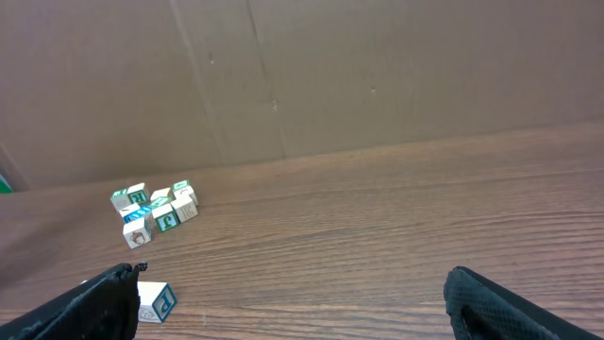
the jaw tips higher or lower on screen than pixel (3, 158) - lower
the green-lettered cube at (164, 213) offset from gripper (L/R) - 8.4 inches left
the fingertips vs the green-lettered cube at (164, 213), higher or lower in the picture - lower
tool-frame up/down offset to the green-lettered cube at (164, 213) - 7.6 inches down
